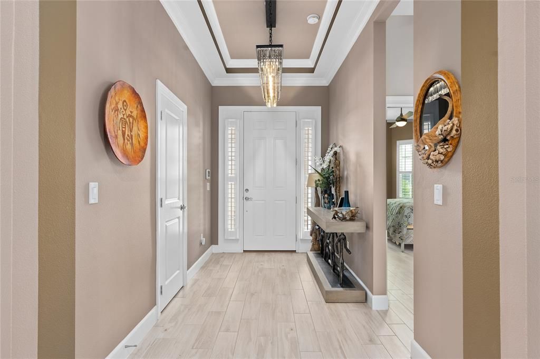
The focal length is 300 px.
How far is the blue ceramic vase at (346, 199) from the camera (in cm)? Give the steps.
Endpoints: (346, 190), (346, 207)
Real size ~ 19.7 cm
Size in the image = 207 - 190 = 17 px
Depth = focal length * real size / size in the image = 300 * 19.7 / 17 = 347.6 cm
